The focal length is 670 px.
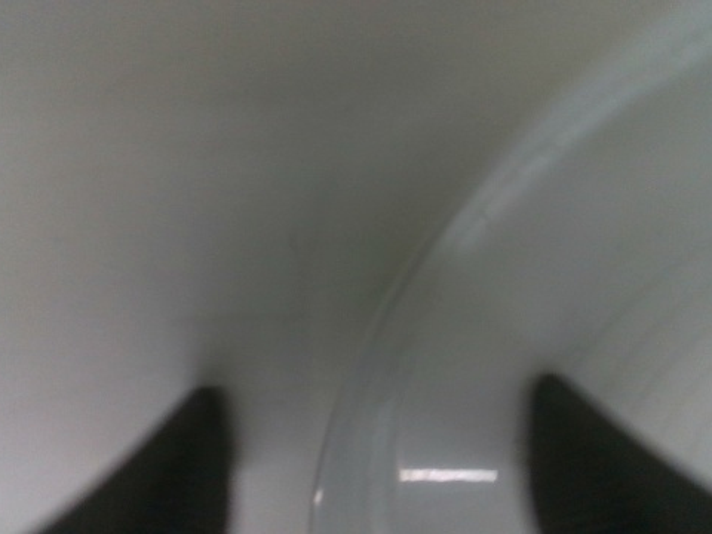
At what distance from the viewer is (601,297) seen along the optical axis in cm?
11.1

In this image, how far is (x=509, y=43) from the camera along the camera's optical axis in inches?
3.71

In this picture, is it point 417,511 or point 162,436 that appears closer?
point 162,436

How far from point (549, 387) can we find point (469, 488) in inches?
1.00

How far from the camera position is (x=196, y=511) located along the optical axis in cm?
9.8

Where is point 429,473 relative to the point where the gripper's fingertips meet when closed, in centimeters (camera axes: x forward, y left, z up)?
(0.1, -0.8, -0.6)

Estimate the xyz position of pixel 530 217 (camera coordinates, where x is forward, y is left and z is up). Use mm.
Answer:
(105, -27, 8)

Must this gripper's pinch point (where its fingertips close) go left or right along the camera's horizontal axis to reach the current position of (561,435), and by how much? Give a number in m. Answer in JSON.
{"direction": "right", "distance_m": 0.026}

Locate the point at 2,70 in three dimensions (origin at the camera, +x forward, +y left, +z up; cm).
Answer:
(8.8, 4.6, 2.5)

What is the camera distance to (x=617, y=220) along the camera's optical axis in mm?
107

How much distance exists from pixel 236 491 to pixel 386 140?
0.215 feet

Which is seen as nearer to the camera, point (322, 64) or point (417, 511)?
point (322, 64)

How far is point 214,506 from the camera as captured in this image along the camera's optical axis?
0.107 metres

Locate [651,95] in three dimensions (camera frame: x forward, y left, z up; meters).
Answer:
(0.100, -0.044, 0.025)

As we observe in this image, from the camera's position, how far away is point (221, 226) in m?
0.097

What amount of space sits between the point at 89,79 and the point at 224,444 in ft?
0.201

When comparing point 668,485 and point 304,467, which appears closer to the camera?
point 668,485

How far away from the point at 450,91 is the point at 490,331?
0.131ft

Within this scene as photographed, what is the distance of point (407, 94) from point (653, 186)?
42mm

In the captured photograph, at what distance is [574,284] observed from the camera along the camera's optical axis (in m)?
0.110

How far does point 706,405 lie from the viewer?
0.394 ft

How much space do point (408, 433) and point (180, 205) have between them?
55mm

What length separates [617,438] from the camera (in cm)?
9.4

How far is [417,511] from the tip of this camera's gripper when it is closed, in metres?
0.015
